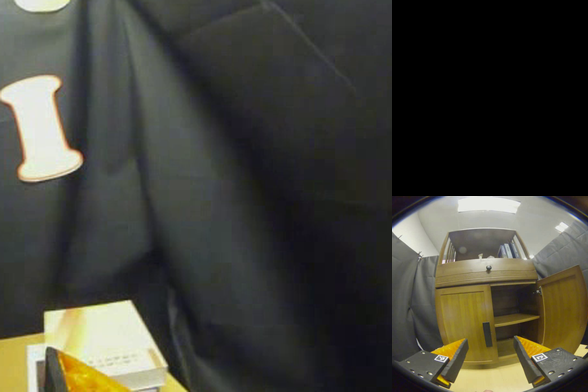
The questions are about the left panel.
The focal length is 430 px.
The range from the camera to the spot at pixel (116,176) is 114 cm.
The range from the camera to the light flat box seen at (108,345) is 61 cm.
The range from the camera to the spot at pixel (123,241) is 113 cm.
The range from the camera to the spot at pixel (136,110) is 112 cm.
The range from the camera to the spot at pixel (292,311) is 81 cm.
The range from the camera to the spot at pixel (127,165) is 115 cm.
